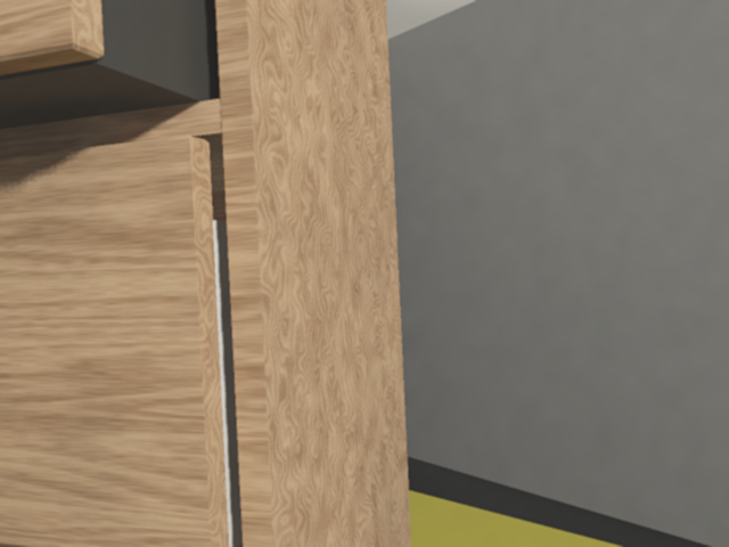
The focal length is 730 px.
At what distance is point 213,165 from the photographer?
315 mm

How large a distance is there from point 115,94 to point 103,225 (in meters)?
0.044

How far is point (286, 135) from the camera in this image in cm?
25.9

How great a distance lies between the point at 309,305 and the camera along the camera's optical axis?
274 mm

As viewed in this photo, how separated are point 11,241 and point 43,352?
0.135 feet

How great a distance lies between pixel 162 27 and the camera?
219mm

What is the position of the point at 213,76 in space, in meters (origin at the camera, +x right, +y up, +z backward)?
(-0.052, 0.067, -0.248)

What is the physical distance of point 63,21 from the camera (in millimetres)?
178

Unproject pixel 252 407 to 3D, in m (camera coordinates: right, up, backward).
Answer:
(-0.037, -0.044, -0.237)

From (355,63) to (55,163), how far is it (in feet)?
0.497

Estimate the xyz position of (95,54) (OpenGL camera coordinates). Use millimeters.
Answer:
(-70, 57, -186)

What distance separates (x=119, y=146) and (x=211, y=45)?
0.047 metres

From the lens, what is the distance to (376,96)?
36.9cm

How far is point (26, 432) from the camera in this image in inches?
9.91

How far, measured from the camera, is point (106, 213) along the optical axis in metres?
0.238

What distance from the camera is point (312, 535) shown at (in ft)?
0.880

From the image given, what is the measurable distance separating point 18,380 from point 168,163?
96mm
